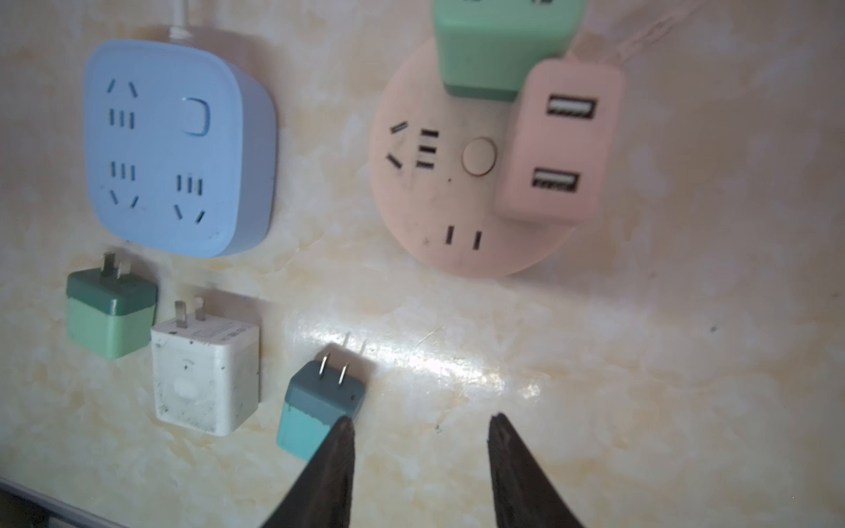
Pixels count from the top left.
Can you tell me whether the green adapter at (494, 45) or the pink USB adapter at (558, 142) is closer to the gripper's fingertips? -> the pink USB adapter
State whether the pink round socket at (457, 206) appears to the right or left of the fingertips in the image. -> right
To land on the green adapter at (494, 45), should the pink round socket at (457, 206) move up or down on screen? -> up
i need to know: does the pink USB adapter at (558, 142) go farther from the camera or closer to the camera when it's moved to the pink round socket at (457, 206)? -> farther
